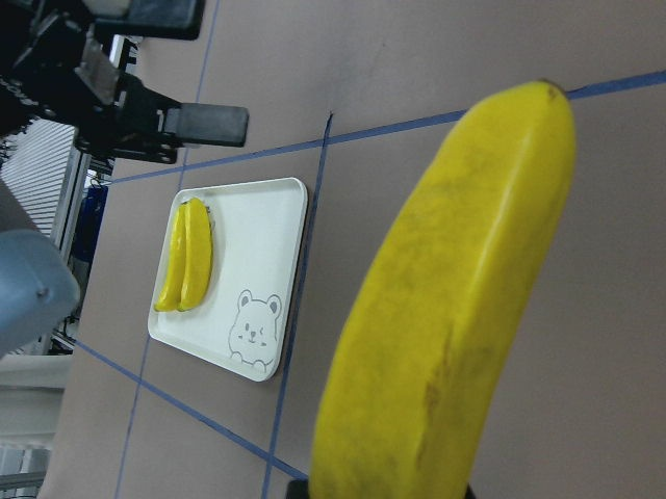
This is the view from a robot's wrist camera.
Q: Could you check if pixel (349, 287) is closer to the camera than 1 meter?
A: Yes.
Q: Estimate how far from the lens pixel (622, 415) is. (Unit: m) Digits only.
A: 0.327
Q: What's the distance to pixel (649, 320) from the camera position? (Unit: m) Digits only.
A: 0.327
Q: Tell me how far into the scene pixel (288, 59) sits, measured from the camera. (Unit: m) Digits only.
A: 0.724
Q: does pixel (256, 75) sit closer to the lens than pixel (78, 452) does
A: Yes.
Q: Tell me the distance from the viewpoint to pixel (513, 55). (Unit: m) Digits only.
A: 0.446
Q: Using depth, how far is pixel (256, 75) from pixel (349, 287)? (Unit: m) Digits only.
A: 0.433
